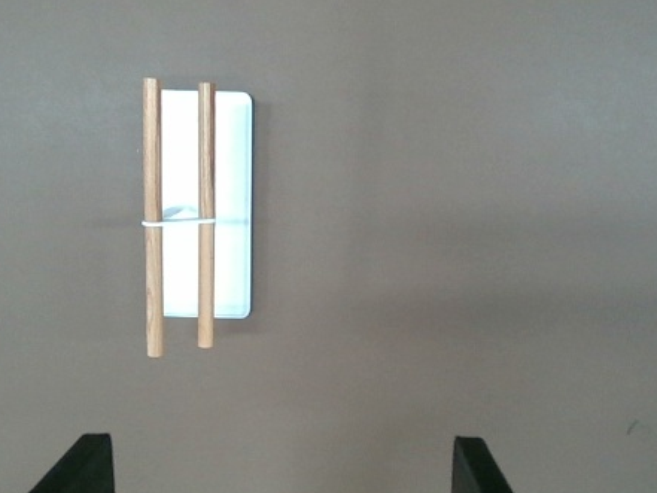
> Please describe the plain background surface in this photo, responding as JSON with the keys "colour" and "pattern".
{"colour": "grey-brown", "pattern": "plain"}
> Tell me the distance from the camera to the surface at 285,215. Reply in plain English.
The distance from the camera to the surface at 285,215 is 62.2 cm.
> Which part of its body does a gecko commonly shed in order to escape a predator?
A gecko commonly sheds its tail to escape a predator.
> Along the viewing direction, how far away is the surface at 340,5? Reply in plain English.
Relative to the camera, the surface at 340,5 sits at a depth of 59.2 cm.
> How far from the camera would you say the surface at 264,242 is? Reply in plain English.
In this image, the depth of the surface at 264,242 is roughly 62.6 cm.
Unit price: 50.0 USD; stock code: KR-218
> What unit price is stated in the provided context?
50.0 USD
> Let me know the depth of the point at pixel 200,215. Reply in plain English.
The distance between the lens and the point at pixel 200,215 is 52.4 cm.
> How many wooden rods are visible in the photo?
There are two wooden rods.
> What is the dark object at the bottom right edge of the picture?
A gripper finger
